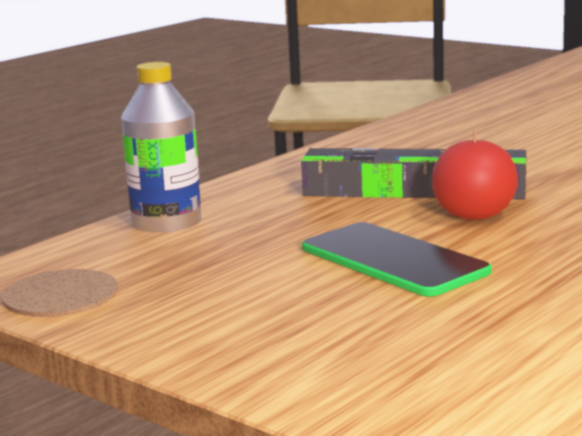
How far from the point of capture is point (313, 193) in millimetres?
1159

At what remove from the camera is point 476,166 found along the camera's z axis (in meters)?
1.03

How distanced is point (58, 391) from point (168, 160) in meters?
1.56

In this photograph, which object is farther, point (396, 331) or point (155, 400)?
point (396, 331)

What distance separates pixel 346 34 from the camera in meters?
6.49

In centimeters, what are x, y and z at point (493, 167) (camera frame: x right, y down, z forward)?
(17.8, -4.4, 103.4)

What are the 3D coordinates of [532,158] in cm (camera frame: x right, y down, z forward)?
(25.7, -6.3, 125.1)

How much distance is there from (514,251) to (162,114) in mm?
331

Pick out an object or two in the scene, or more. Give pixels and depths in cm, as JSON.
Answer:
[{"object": "coaster", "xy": [60, 292], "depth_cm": 93.9}]

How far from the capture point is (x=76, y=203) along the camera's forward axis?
3773mm

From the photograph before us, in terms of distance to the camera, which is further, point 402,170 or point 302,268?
point 402,170

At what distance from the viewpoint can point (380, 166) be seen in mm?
1137

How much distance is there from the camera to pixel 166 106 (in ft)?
3.45

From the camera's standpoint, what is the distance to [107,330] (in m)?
0.87

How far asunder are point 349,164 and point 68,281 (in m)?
0.32

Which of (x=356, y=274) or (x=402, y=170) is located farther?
(x=402, y=170)

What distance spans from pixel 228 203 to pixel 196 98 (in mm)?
4026

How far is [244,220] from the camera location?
110.1cm
